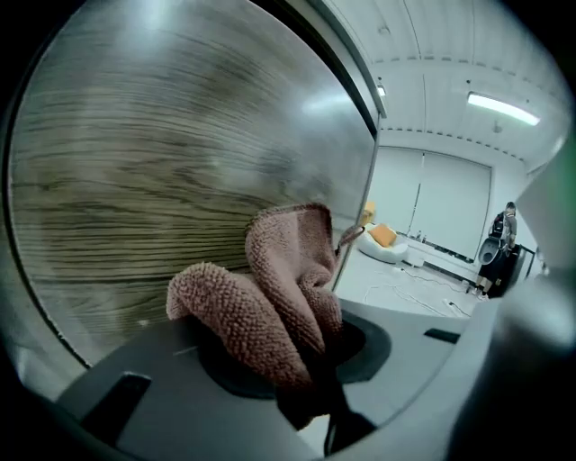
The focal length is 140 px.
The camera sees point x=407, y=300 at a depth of 882 millimetres.
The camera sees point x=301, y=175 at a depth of 111 millimetres.
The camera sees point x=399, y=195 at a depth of 2674 millimetres.
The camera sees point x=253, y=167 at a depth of 87 millimetres.
